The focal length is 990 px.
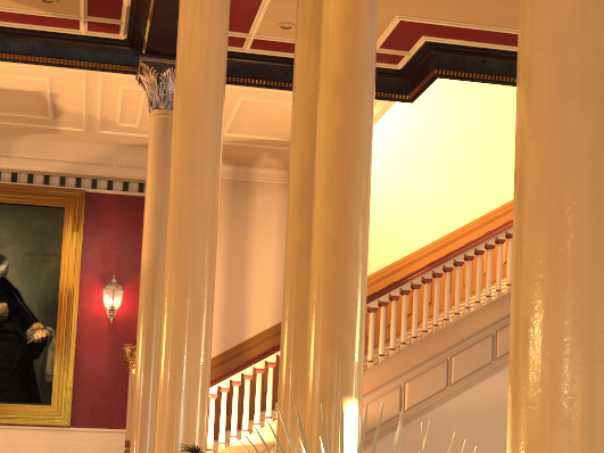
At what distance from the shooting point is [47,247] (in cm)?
1434

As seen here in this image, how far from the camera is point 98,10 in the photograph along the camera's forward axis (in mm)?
9760

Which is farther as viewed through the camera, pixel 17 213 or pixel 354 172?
pixel 17 213

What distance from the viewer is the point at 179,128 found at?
6777 mm

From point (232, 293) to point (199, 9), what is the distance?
8.51 m

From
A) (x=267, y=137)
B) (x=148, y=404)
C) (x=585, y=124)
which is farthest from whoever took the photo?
(x=267, y=137)

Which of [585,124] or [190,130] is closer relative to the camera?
[585,124]

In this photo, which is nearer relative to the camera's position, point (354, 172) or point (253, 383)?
point (354, 172)

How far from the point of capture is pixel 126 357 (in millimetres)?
10678

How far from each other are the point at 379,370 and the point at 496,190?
590 cm

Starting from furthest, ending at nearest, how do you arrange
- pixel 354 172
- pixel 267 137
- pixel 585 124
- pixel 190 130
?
pixel 267 137, pixel 190 130, pixel 354 172, pixel 585 124

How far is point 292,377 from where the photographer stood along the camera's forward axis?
6578mm

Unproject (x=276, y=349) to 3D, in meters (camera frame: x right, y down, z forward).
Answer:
(-0.26, 1.40, 11.14)

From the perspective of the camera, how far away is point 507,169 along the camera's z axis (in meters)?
16.4

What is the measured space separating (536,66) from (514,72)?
31.7 feet

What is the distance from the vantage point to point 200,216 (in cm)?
663

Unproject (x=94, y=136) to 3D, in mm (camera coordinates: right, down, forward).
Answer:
(-2916, -1248, 14085)

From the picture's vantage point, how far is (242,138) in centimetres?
1399

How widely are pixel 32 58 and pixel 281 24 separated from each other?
2.57 m

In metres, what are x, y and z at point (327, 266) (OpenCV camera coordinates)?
(0.16, 0.25, 5.91)

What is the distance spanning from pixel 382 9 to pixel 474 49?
1.28 m

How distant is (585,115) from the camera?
1070 mm

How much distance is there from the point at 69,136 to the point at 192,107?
7.79 m
